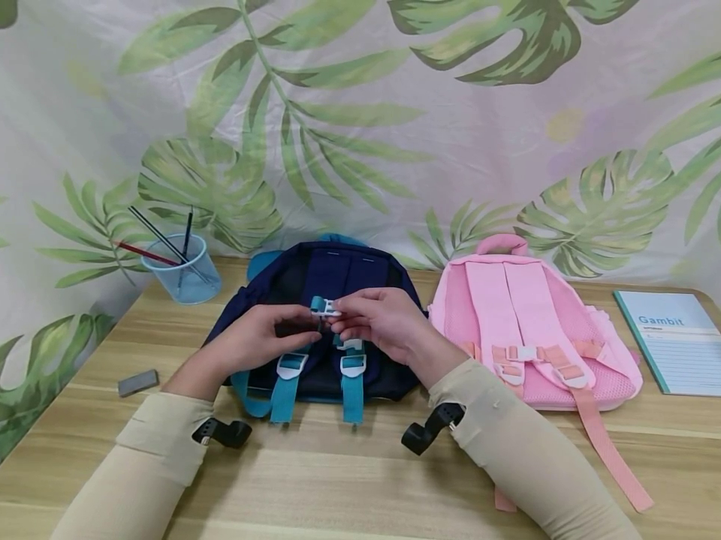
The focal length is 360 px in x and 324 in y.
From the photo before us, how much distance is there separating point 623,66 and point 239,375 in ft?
2.04

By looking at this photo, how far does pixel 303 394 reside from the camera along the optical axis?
506mm

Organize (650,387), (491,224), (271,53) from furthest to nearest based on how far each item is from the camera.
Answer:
(491,224) → (650,387) → (271,53)

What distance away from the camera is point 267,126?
49.9 cm

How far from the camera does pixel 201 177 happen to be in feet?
1.77

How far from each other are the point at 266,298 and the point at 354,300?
222mm

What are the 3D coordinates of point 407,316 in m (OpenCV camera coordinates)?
(0.052, 0.057, 0.396)

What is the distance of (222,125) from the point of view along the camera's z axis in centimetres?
48.4

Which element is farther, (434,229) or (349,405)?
(434,229)

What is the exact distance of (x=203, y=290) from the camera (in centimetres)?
66.0

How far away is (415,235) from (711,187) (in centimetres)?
45.3

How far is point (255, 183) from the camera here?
564 mm

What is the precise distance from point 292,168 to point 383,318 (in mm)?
295

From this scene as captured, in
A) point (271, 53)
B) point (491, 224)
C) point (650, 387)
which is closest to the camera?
point (271, 53)

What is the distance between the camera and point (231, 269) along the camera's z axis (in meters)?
0.69

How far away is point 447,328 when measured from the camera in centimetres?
52.2

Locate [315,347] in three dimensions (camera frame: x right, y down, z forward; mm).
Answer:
(-61, 120, 513)

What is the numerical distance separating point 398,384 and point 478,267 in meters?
0.27

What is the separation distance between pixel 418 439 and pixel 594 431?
250 mm

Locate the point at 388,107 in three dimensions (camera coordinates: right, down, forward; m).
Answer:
(0.038, -0.243, 0.489)

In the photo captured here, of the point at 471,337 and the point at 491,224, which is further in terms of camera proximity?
the point at 491,224

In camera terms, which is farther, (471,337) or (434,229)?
(434,229)

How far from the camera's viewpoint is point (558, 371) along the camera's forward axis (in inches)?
17.89
